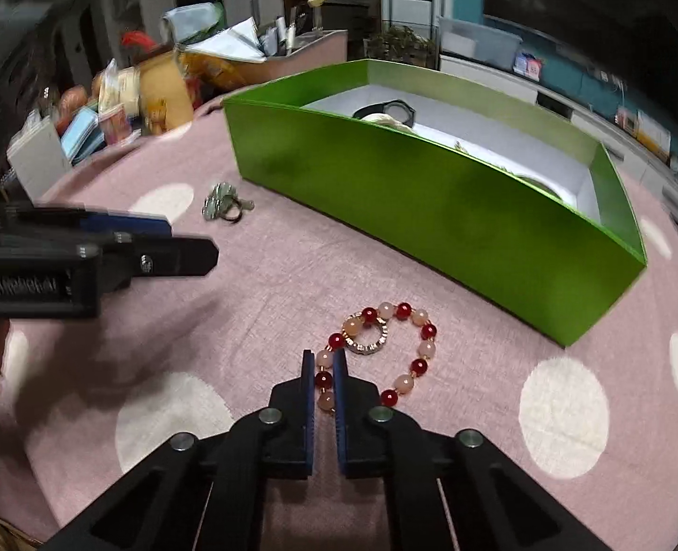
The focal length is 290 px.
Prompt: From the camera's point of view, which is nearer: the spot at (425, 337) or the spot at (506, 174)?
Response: spot at (506, 174)

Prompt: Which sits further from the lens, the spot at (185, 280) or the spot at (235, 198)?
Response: spot at (235, 198)

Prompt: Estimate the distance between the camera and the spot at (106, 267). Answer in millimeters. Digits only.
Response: 73

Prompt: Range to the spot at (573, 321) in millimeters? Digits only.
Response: 114

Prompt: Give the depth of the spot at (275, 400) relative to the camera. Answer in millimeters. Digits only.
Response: 82

